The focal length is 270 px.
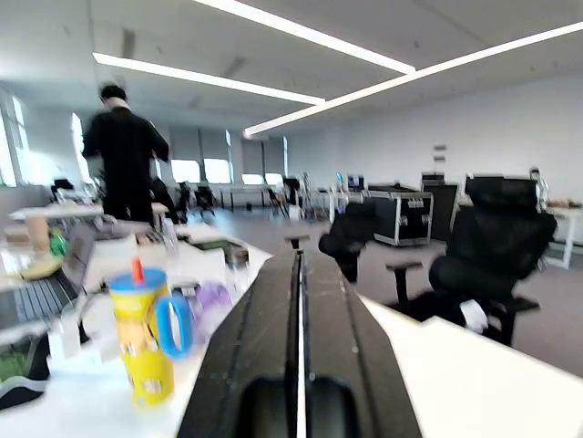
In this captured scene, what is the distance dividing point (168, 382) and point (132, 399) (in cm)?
7.0

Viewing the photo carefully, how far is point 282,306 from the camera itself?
6.6 cm

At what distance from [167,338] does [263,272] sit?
30.5 centimetres

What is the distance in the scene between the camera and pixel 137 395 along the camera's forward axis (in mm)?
358

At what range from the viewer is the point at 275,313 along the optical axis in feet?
0.214

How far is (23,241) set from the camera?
0.991m

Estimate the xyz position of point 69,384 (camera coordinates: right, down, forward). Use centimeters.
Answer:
(-32.5, 20.8, 39.1)

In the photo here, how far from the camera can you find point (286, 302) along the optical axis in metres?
0.067

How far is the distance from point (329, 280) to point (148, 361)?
0.352 metres

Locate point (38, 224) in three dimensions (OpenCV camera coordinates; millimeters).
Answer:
(-881, -50, 937)

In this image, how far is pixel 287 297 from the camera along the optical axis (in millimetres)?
69

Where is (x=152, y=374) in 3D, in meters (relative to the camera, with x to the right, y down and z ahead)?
(-0.180, 0.169, 0.344)

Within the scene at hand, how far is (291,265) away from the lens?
0.084 metres

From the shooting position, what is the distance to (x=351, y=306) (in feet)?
0.218

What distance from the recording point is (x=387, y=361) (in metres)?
0.058
